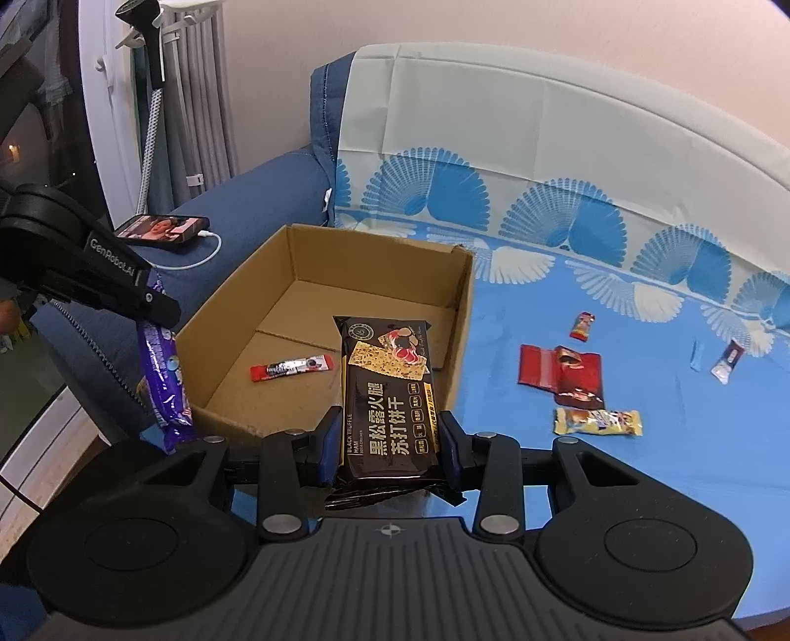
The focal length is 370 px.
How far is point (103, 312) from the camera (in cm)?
33.5
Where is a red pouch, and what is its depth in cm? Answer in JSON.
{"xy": [562, 374], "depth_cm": 47.7}
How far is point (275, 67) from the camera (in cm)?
82.1
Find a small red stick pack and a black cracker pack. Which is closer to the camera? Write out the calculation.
Small red stick pack: pixel (291, 369), depth ≈ 44.1 cm
Black cracker pack: pixel (388, 394), depth ≈ 14.7 cm
Depths: 14.7 < 44.1
Closer: black cracker pack
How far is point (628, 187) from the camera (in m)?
0.583
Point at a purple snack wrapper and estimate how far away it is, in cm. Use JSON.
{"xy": [165, 384], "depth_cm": 19.8}
